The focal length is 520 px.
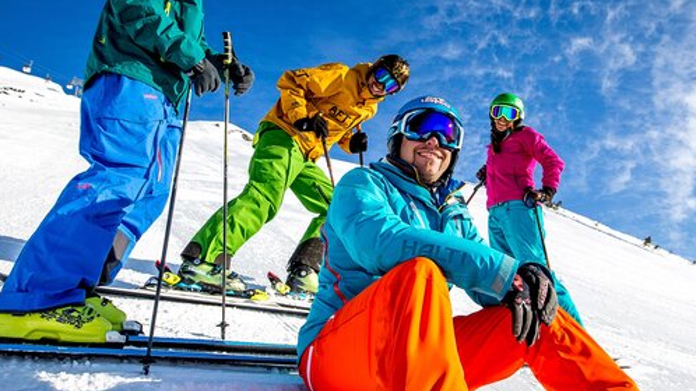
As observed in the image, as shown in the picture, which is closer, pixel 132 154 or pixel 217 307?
pixel 132 154

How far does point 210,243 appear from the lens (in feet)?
14.4

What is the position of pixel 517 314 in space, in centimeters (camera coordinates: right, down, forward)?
(55, 38, 165)

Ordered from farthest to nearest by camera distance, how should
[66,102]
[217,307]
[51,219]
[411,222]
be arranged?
[66,102] > [217,307] > [51,219] > [411,222]

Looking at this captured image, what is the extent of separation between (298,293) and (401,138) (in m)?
2.78

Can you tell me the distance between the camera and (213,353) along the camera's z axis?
8.39 ft

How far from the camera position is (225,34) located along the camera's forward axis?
3.34 m

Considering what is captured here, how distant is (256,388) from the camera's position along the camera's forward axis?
7.06 feet

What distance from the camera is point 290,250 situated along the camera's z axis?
21.7 feet

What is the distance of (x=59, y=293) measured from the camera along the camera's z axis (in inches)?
99.2

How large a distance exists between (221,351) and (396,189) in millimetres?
1176

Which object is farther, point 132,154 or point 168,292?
point 168,292

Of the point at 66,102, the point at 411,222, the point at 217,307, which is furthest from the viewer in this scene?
the point at 66,102

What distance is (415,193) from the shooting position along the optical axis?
85.3 inches

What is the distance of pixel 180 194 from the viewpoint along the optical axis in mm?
8352

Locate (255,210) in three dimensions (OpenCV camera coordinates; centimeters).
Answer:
(-73, 10, 440)

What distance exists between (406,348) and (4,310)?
6.17 feet

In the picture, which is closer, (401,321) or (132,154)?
(401,321)

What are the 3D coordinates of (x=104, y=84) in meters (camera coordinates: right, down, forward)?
(-1.20, -0.57, 2.72)

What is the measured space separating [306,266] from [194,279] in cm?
112

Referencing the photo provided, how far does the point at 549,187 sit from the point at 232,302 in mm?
3290

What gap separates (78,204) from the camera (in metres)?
2.53

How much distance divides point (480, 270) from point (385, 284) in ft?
1.11
